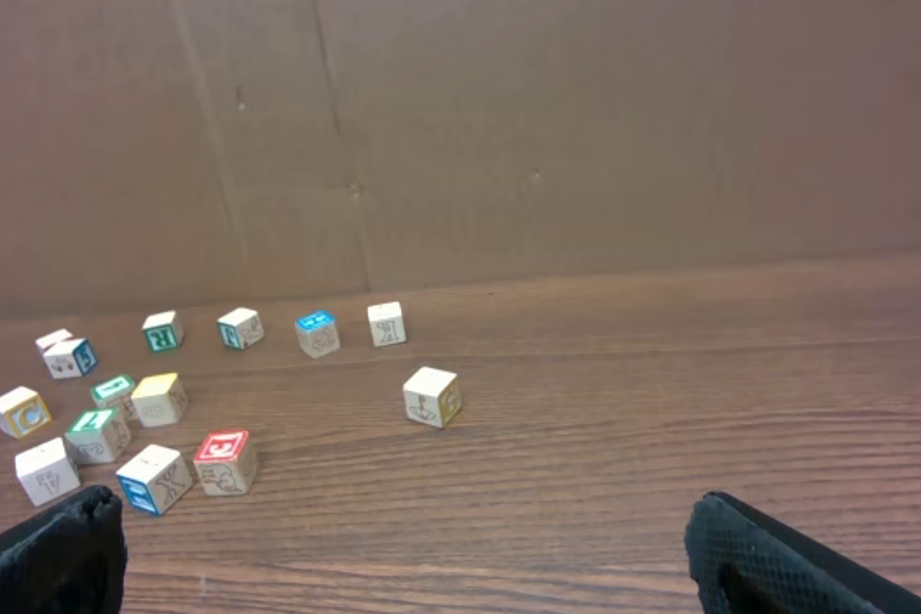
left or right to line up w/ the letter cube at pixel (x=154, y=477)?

left

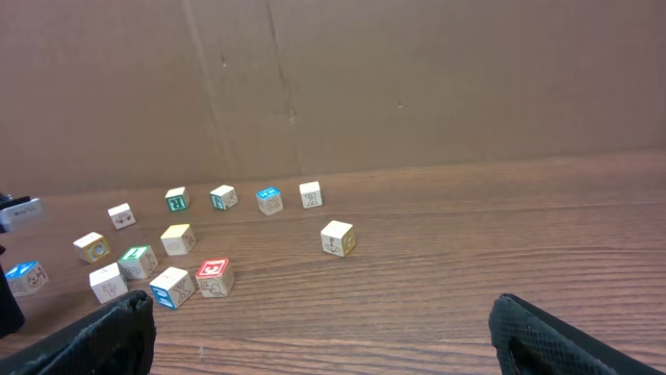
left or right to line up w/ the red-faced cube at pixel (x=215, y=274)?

left

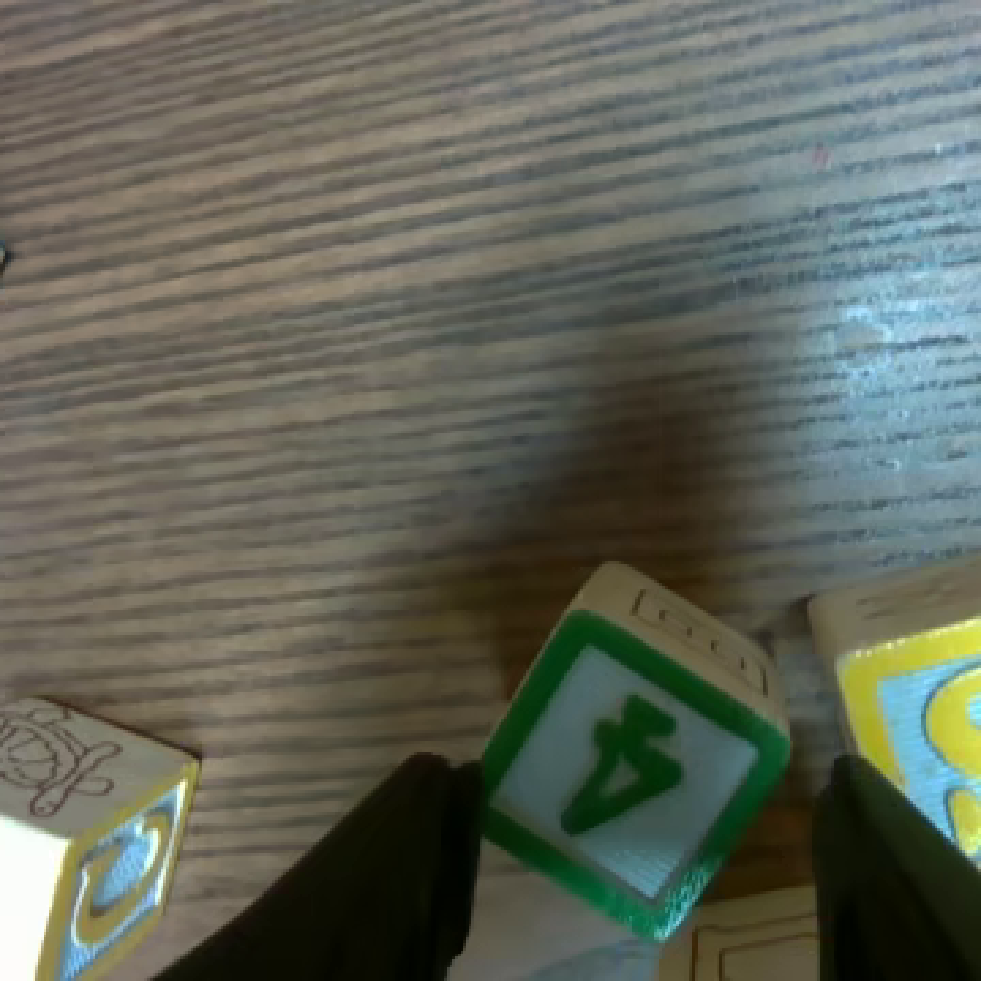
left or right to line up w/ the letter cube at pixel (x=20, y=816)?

left

